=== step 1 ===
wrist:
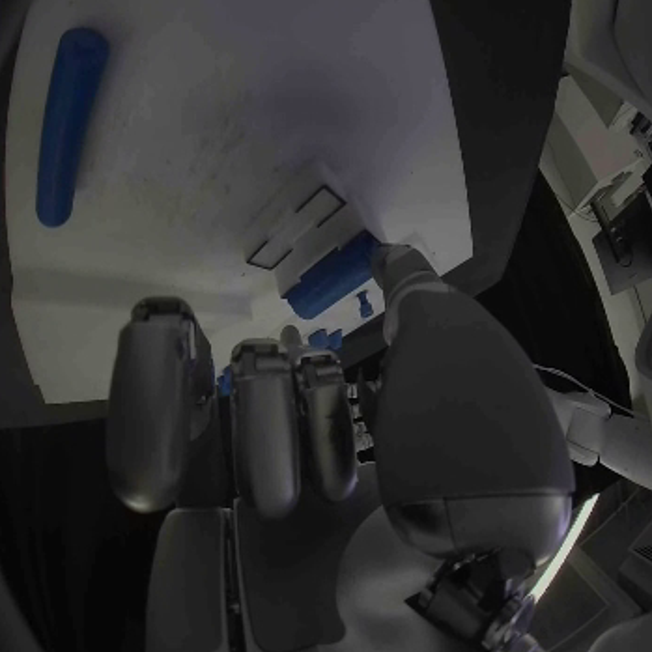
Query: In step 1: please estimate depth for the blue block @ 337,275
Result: Roughly 140 mm
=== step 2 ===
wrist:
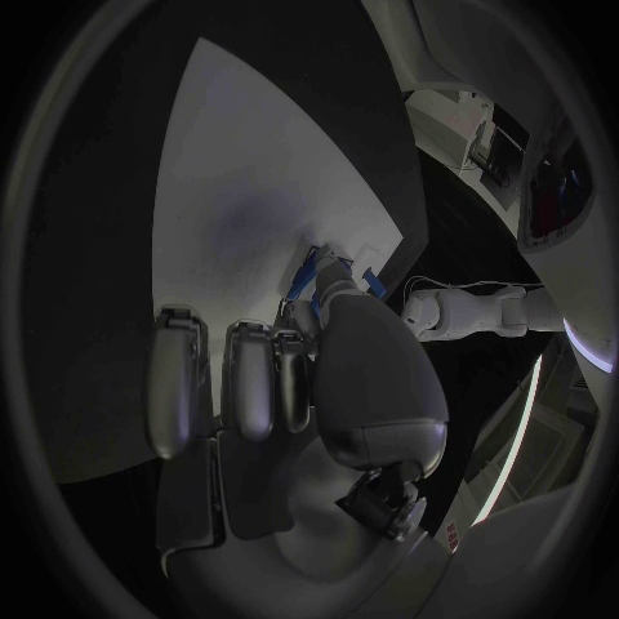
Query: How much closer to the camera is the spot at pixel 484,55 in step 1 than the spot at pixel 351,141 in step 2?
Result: 40 mm
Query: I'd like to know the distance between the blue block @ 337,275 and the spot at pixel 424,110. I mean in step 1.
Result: Roughly 83 mm
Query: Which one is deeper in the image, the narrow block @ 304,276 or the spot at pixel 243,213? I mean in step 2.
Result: The narrow block @ 304,276
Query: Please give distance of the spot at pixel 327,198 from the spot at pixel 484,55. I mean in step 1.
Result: Roughly 92 mm
